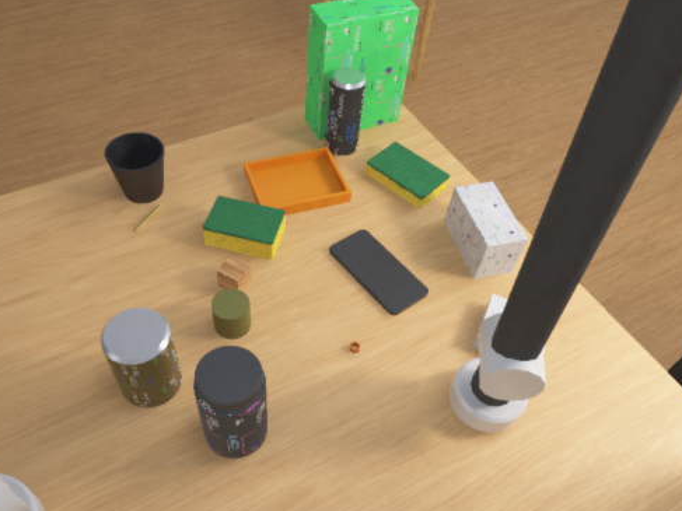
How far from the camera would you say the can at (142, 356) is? 24.6 in.
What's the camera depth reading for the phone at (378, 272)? 33.8 in.
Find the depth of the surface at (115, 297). 31.6 in.
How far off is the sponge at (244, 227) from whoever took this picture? 33.5 in.
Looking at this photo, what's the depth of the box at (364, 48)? 37.5 in.
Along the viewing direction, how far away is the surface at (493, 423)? 27.5 in.
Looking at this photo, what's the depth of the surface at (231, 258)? 32.3 in.
